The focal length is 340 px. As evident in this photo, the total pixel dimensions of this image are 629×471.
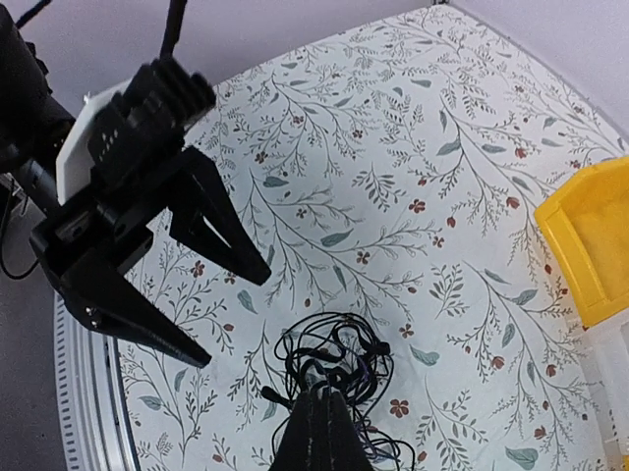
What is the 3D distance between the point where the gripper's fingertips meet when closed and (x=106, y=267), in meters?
0.108

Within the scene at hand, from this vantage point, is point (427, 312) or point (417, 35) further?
point (417, 35)

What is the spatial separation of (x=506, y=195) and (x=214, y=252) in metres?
0.293

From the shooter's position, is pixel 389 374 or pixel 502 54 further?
pixel 502 54

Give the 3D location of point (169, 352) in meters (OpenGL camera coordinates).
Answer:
(-0.072, -0.059, -0.148)

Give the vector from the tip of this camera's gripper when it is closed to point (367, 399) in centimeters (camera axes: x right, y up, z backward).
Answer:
(4.1, -8.6, -16.0)

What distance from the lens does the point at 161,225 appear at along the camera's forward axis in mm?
409

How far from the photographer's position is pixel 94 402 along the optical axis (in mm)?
307

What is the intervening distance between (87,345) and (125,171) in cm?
37.0

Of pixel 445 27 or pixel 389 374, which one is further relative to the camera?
pixel 445 27

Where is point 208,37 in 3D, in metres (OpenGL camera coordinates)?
(-0.195, 0.357, -0.519)

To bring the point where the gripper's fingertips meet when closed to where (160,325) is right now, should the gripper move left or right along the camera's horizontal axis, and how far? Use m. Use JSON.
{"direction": "left", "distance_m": 0.072}

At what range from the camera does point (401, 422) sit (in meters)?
0.242

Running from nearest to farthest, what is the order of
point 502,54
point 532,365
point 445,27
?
point 532,365, point 502,54, point 445,27

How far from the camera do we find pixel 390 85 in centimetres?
43.4

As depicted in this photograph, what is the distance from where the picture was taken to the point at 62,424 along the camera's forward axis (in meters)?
0.298

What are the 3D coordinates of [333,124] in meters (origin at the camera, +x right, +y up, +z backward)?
(0.023, 0.142, -0.421)

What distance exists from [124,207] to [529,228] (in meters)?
0.343

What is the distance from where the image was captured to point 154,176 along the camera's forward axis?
161mm

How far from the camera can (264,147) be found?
0.428 meters

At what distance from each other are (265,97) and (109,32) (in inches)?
12.53

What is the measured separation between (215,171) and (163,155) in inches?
1.26

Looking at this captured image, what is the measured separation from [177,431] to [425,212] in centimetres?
33.8

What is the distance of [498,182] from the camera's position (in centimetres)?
32.5

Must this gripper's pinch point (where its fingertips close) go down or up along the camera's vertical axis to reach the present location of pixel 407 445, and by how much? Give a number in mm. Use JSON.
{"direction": "down", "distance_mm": 123}

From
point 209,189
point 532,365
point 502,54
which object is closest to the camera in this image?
point 209,189

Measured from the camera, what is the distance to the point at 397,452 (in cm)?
23.0
